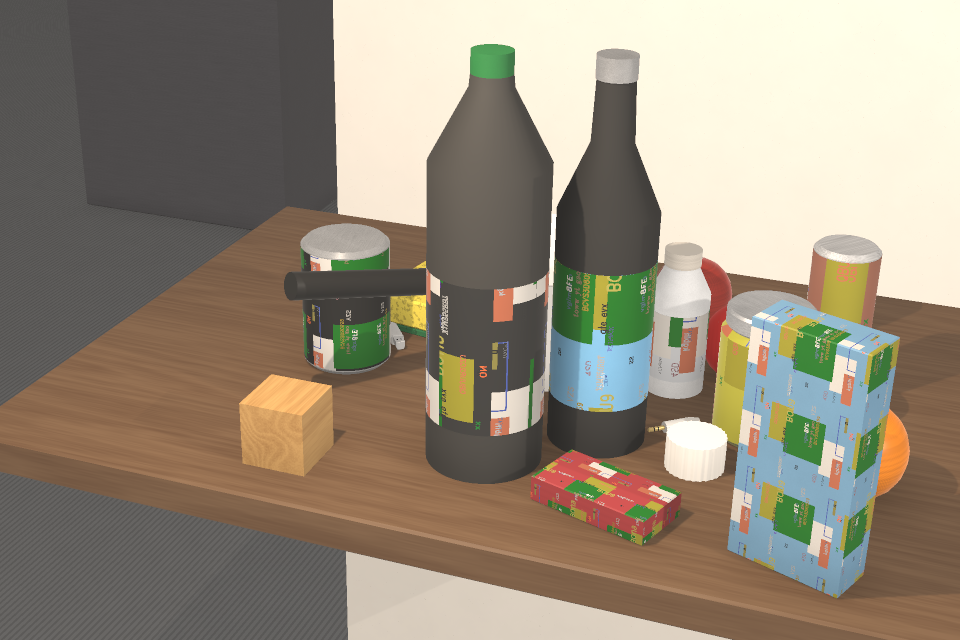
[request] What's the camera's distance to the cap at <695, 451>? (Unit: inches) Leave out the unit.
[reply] 41.5
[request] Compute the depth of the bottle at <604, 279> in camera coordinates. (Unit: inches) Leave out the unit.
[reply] 40.6
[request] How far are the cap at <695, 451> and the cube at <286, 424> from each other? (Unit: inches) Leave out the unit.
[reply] 11.7
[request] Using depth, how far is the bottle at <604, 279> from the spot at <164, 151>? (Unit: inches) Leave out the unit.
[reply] 121.2
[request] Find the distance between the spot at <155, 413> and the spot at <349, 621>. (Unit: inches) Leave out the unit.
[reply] 35.9
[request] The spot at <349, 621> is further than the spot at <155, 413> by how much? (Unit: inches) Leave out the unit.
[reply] 33.1
